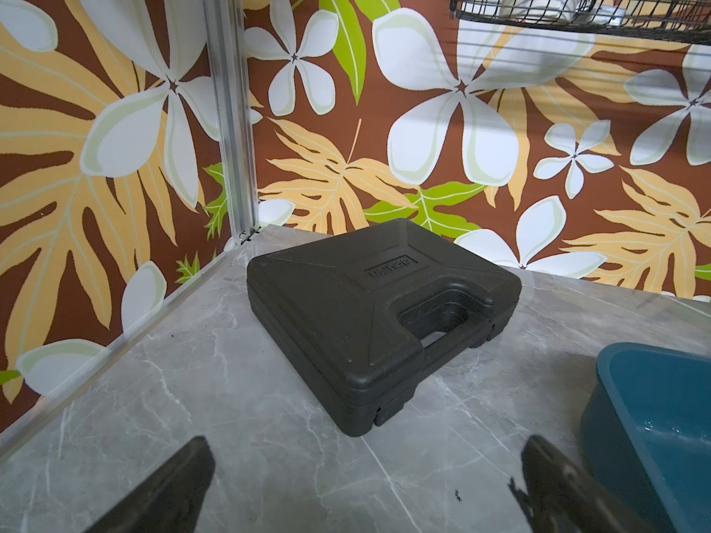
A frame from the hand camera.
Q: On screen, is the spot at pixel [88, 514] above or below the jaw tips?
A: Below.
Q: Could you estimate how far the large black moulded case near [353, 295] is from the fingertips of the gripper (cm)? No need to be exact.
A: 18 centimeters.
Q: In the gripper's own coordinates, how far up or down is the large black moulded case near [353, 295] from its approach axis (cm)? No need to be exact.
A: 5 centimeters down.
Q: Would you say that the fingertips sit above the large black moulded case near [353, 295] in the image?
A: No.
